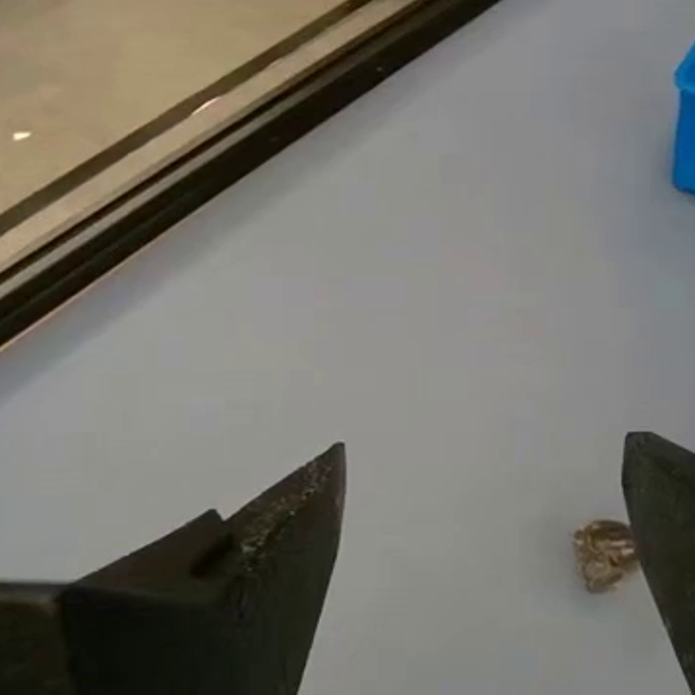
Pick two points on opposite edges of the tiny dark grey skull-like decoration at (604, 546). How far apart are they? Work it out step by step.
True size ≈ 2.0 cm
Edge pixels: (598, 522), (614, 587)
Apparent size = √((614 - 598)² + (587 - 522)²) = 67 px
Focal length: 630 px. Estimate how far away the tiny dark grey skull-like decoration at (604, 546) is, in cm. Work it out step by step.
Depth = focal length × true size / apparent size = 630 × 2.0 / 67 = 18.8 cm
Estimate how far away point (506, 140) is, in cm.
32.1
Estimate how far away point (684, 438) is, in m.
0.225
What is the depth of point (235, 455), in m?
0.226
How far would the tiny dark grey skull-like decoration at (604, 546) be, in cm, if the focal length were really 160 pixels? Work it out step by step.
Depth = focal length × true size / apparent size = 160 × 2.0 / 67 = 4.8 cm
